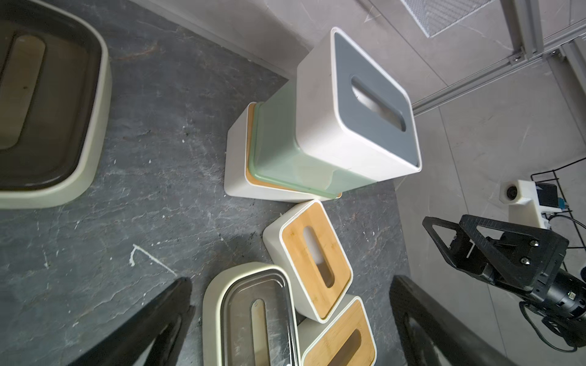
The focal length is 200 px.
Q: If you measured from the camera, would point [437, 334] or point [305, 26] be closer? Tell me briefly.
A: Looks like point [437, 334].
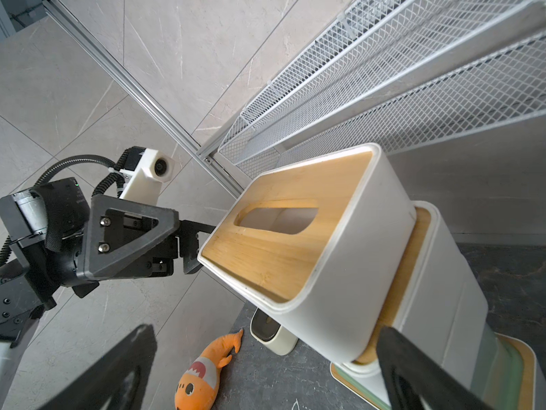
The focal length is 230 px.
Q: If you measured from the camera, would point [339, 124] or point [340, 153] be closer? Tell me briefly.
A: Looks like point [340, 153].
